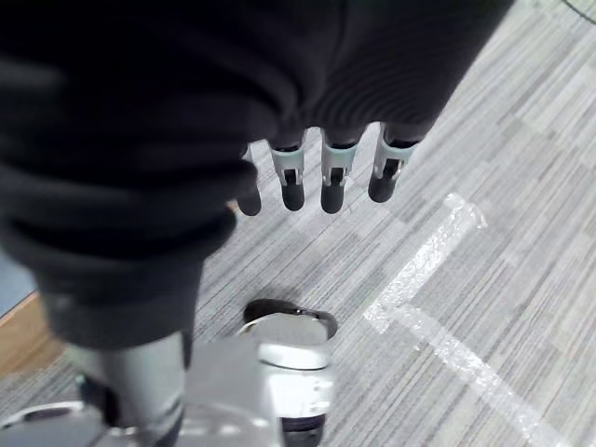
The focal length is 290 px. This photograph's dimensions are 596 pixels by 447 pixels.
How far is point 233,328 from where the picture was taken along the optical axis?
1.939 ft

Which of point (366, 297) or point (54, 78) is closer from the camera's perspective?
point (54, 78)

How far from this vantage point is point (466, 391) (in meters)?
0.582

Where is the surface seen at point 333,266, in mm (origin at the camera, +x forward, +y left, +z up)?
(642, -109, -64)

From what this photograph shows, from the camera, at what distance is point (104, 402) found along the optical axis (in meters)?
0.126

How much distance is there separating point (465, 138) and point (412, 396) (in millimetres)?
635

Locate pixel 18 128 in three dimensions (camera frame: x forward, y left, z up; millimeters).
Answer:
(76, 69, 28)

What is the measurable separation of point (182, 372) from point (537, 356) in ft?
2.510

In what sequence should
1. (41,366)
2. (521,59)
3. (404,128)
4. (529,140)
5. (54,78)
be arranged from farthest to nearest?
(521,59) > (529,140) > (41,366) > (404,128) > (54,78)

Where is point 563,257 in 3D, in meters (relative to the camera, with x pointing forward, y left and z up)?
(0.676, -0.646, -0.046)

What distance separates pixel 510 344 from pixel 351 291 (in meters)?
0.345

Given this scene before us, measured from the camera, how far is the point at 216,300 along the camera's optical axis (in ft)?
1.990

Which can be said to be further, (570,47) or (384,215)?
(570,47)

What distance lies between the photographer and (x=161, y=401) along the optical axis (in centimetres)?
13.4

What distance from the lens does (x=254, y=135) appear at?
0.067 meters

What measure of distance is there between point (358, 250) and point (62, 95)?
2.055 feet

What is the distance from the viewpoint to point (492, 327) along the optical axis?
62.1 centimetres

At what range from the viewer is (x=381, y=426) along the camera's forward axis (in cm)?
55.6

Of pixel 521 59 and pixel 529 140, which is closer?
pixel 529 140

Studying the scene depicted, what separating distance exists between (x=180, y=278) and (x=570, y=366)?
845 mm

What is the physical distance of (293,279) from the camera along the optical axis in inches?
24.76

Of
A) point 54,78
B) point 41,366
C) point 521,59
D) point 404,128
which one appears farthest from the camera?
point 521,59

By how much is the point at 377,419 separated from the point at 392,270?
0.291 m
